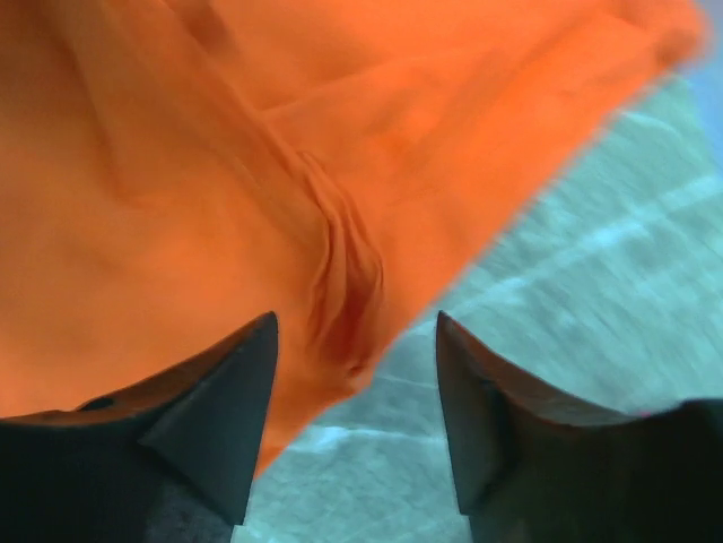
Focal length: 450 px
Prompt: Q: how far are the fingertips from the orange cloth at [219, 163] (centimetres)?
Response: Estimated at 8.0 centimetres.

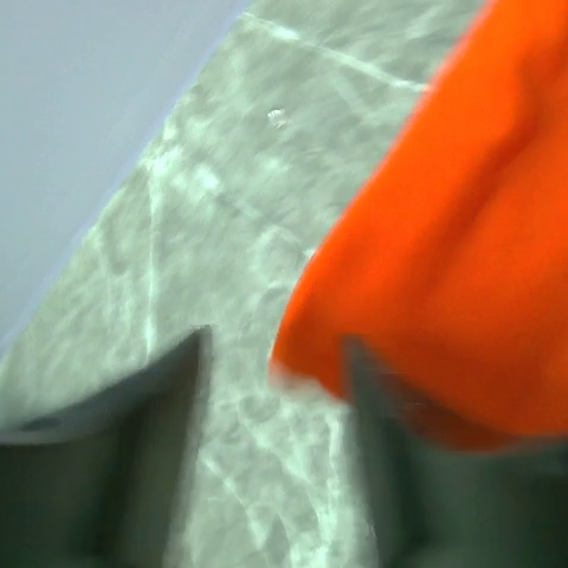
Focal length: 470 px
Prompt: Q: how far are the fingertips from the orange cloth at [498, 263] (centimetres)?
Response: Estimated at 8.0 centimetres.

